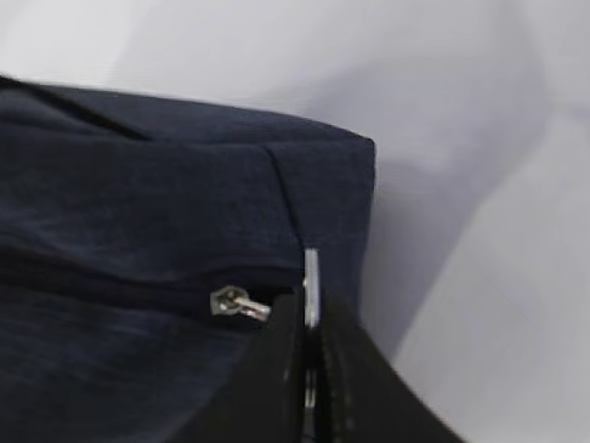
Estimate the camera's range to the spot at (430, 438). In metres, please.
0.071
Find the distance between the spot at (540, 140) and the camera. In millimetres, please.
260
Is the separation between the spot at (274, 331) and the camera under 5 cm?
Nope.
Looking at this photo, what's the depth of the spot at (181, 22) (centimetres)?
41.6
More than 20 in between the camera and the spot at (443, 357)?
Nope.
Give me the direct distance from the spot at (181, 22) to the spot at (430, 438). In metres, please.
0.394
